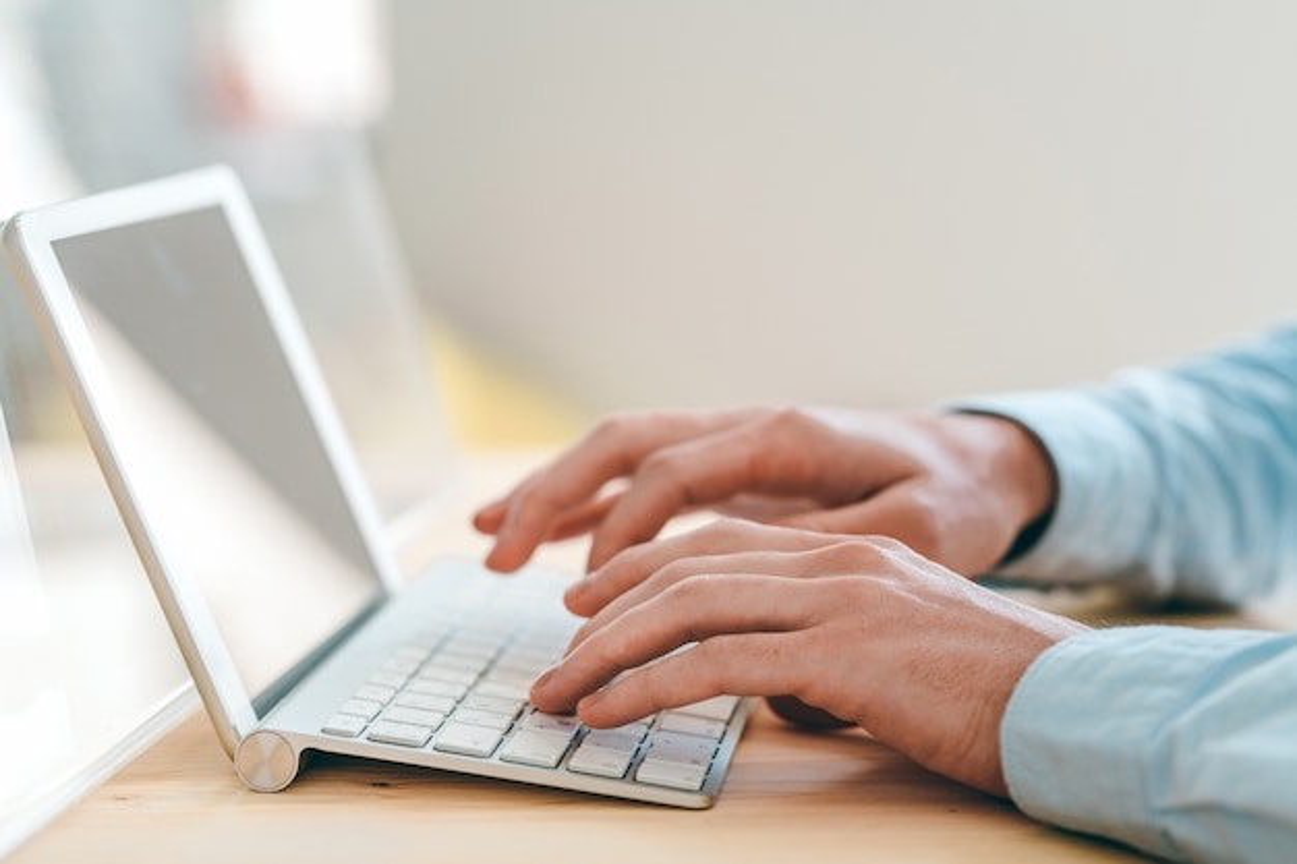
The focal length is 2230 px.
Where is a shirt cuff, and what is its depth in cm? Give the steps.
Position in the image: (1082, 487)
Edge pixels: (1059, 390), (1101, 581)
Span in the image = √((1101 - 1059)² + (581 - 390)²) = 196 px
Physical span ≈ 7.0 cm
Distance = focal length × physical span / span in the image = 2230 × 7.0 / 196 = 79.6 cm
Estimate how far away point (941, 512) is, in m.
0.726
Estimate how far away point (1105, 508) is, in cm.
79.8
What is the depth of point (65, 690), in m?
0.610
